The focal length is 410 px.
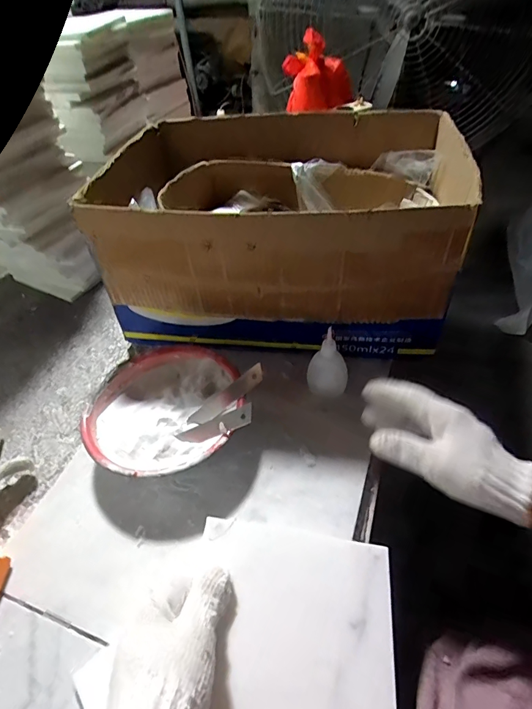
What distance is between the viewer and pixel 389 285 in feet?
1.421

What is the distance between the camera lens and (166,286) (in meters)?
0.483

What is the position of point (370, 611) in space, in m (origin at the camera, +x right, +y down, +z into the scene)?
(0.079, 0.195, 0.315)

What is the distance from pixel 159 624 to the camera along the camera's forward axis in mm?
275

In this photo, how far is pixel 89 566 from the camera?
377 millimetres

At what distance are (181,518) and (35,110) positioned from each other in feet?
1.827

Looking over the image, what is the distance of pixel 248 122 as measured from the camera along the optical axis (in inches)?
24.02

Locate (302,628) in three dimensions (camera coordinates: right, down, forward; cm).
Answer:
(2.7, 20.2, 30.7)

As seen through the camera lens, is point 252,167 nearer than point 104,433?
No

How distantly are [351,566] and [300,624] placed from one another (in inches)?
2.29

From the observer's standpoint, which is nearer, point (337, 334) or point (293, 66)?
point (337, 334)

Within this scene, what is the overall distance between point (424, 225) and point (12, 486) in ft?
1.650

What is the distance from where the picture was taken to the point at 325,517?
38.9 cm

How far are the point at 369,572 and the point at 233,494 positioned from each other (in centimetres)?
14.5

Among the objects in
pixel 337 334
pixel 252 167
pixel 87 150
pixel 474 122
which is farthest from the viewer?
pixel 474 122

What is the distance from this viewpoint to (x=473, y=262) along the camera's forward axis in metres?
1.614

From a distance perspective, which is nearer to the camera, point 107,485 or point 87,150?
point 107,485

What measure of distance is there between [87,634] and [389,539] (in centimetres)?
98.7

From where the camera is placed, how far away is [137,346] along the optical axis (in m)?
0.580

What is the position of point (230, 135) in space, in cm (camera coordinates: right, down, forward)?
(-5.2, -32.6, 61.7)

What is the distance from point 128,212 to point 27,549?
340 mm

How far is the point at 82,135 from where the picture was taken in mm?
661

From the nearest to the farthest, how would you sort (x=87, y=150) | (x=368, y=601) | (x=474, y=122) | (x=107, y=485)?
1. (x=368, y=601)
2. (x=107, y=485)
3. (x=87, y=150)
4. (x=474, y=122)
